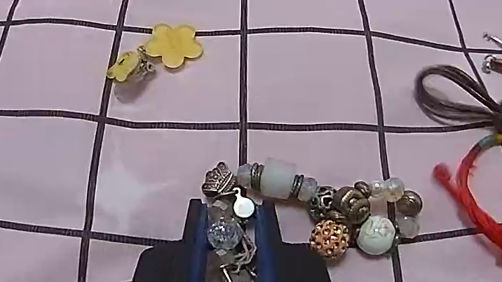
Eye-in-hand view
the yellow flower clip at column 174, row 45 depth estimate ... 15 centimeters.
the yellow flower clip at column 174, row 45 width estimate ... 2 centimeters.
